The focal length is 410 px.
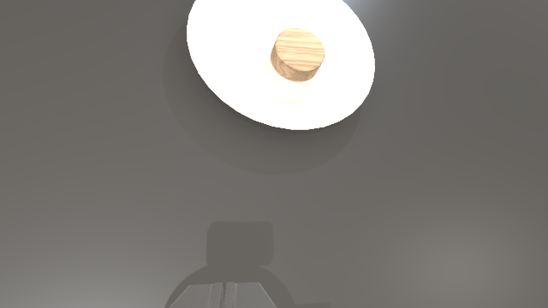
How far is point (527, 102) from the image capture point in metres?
0.47

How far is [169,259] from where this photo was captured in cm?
30.8

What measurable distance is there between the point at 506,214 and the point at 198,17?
351 mm

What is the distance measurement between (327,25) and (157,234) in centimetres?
26.9

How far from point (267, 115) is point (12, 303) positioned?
0.23 meters

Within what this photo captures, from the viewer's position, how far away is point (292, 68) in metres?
0.38

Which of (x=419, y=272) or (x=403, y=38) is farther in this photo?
(x=403, y=38)

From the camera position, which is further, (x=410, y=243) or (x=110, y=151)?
(x=410, y=243)

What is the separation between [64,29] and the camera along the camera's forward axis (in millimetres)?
361

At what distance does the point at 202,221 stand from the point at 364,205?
5.65 inches

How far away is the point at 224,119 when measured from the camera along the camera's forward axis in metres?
0.37

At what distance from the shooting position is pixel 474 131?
1.428 ft

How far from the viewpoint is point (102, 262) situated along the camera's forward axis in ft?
0.97

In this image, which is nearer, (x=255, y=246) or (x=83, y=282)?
(x=83, y=282)

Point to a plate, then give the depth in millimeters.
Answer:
(249, 71), 388 millimeters

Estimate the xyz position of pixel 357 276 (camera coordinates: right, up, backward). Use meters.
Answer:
(0.069, -0.101, -0.340)

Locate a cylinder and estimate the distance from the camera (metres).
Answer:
(297, 54), 0.383 metres

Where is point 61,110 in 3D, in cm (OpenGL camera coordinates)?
(-17.1, 3.6, -33.2)

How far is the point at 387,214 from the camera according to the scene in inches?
14.56
